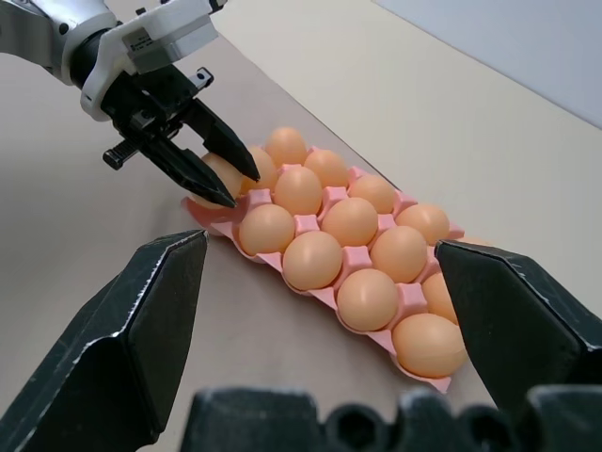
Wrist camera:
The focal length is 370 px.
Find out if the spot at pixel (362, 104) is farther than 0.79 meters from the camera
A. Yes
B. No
B
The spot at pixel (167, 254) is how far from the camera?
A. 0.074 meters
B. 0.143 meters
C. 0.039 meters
A
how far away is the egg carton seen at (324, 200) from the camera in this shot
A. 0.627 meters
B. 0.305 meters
B
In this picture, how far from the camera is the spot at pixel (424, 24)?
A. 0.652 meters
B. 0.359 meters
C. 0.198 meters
A
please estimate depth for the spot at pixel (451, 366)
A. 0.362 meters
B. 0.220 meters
B
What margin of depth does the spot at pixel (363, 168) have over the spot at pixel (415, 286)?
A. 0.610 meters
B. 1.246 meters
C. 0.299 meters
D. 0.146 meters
D
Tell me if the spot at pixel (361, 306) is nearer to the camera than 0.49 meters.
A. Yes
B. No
A
